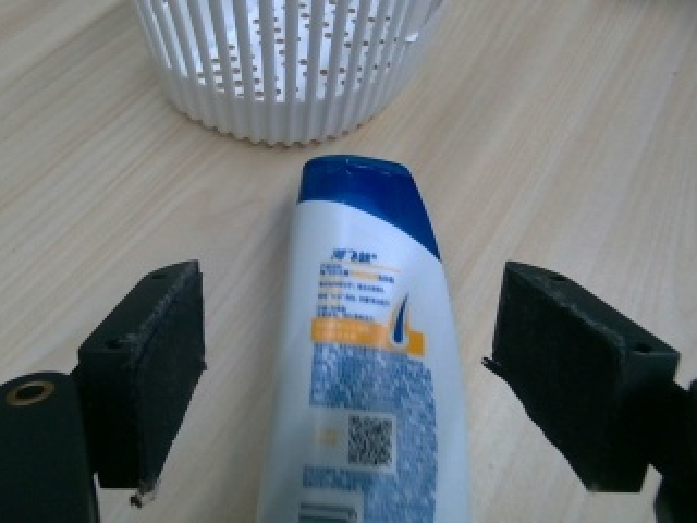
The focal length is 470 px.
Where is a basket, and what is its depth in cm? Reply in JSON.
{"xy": [284, 66], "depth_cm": 16.8}
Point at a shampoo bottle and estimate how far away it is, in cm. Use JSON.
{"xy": [371, 360], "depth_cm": 13.7}
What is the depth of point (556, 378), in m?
0.082
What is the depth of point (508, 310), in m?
0.096
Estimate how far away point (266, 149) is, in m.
0.211
